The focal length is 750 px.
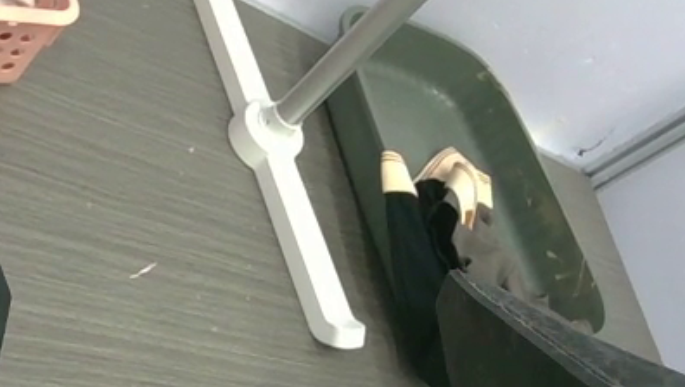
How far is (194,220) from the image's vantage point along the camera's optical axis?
0.530 metres

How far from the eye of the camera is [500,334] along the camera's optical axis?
120mm

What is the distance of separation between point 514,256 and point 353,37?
36.9 cm

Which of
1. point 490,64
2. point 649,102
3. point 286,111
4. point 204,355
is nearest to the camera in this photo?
point 204,355

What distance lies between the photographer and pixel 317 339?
21.76 inches

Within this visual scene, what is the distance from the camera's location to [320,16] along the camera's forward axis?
80.0 centimetres

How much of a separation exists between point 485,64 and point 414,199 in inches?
12.46

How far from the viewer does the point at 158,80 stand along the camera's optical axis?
0.580m

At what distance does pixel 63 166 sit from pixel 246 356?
0.177 metres

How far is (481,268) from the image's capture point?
623mm

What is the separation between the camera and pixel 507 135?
0.850 metres

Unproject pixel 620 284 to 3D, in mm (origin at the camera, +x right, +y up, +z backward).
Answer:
(337, -112, -978)

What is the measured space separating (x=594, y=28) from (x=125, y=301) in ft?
2.138

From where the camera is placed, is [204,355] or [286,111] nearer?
[204,355]

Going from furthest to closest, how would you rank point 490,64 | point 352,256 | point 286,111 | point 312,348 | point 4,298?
point 490,64 → point 352,256 → point 286,111 → point 312,348 → point 4,298

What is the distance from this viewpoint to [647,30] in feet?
2.964

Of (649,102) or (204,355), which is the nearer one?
(204,355)

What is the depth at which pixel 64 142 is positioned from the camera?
1.592 ft

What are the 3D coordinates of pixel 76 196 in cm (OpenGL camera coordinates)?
(-17.3, -0.2, -46.8)

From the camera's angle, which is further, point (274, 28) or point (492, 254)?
point (274, 28)

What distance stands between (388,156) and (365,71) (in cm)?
20.9

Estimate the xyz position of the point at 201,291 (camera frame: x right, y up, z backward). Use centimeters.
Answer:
(-9.7, -6.7, -50.1)

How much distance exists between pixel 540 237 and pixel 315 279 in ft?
1.090
